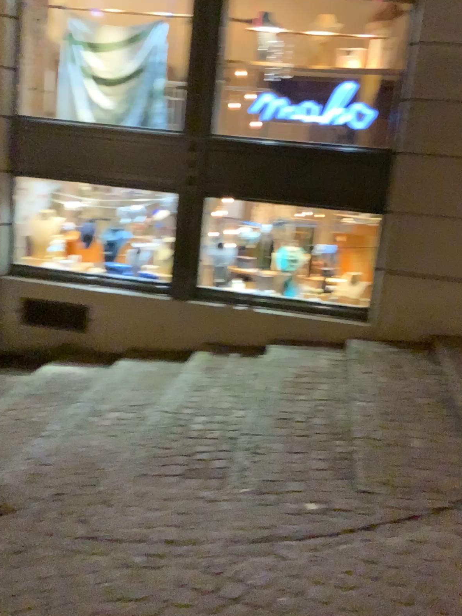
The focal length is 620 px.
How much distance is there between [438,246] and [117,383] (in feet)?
8.96

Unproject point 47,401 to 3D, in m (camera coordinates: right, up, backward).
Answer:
(-1.29, -0.66, -4.38)

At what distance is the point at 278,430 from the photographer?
3.65 meters

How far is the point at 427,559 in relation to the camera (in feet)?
7.83

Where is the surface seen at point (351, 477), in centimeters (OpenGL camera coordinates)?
(58, -82, -305)

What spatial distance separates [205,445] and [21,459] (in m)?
1.01

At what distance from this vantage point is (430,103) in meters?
4.84

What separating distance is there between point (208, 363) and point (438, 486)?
238 centimetres

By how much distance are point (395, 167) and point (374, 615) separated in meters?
3.67

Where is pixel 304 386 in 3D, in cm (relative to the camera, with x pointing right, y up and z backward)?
(51, -54, -432)

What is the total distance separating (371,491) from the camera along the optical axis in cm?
291

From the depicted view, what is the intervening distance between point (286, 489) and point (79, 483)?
40.8 inches

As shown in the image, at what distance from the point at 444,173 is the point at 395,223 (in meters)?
0.53

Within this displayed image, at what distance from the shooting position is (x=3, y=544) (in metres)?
2.61

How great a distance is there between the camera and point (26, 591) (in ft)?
7.44

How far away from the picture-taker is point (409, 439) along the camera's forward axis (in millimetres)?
3407

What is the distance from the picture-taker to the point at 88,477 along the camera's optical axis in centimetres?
319

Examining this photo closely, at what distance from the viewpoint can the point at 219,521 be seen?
2.73m
